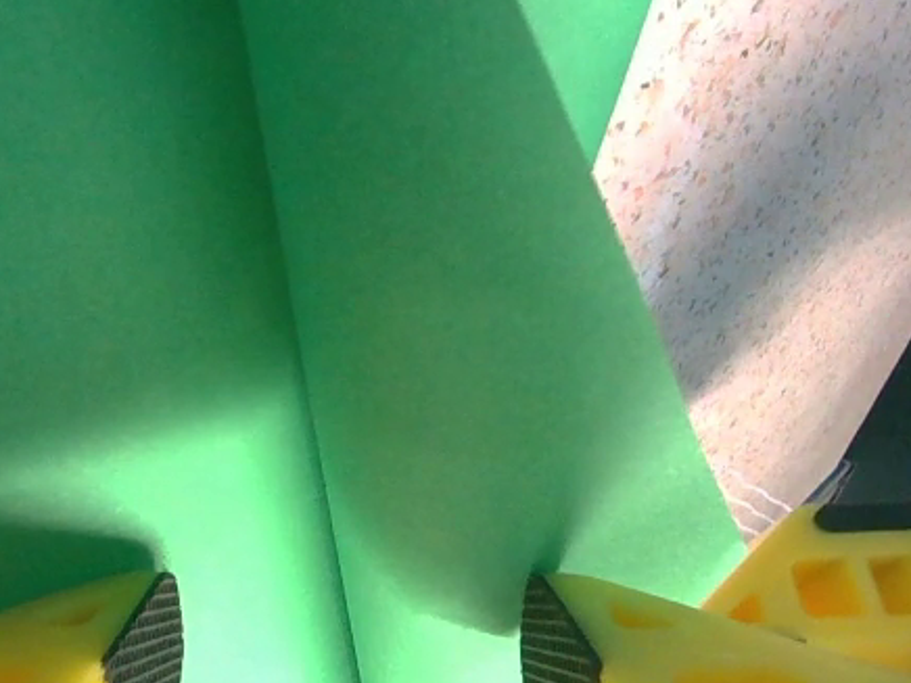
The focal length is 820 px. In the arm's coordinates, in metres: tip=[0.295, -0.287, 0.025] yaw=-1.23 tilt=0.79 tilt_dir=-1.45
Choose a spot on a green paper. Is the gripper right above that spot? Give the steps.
Green paper: pixel (80, 402)
Going straight down, the gripper lands at: (272, 540)
Gap right in the picture: about -0.017 m
Gap up in the picture: about 0.033 m
Picture right, in the arm's axes = (cos(yaw), sin(yaw)) = (cos(-1.23), sin(-1.23)) = (0.334, -0.942)
Picture up, in the arm's axes = (-sin(yaw), cos(yaw)) = (0.942, 0.334)
Move = gap right * picture right + gap up * picture up = -0.017 * (0.334, -0.942) + 0.033 * (0.942, 0.334) = (0.025, 0.027) m
Target = tip + move = (0.295, -0.287) + (0.025, 0.027) = (0.320, -0.260) m
Length of the move = sqrt(0.025^2 + 0.027^2) = 0.037 m
Lined up (within 0.02 m)? 0.037 >= 0.02, so no
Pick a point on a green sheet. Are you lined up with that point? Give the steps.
Green sheet: pixel (136, 308)
Going straight down, the gripper lands at: (272, 540)
Gap right in the picture: about -0.010 m
Gap up in the picture: about 0.040 m
Picture right, in the arm's axes = (cos(yaw), sin(yaw)) = (cos(-1.23), sin(-1.23)) = (0.334, -0.942)
Picture up, in the arm's axes = (-sin(yaw), cos(yaw)) = (0.942, 0.334)
Move = gap right * picture right + gap up * picture up = -0.010 * (0.334, -0.942) + 0.040 * (0.942, 0.334) = (0.034, 0.023) m
Target = tip + move = (0.295, -0.287) + (0.034, 0.023) = (0.329, -0.264) m
Length of the move = sqrt(0.034^2 + 0.023^2) = 0.041 m
Lined up (within 0.02 m)? 0.041 >= 0.02, so no
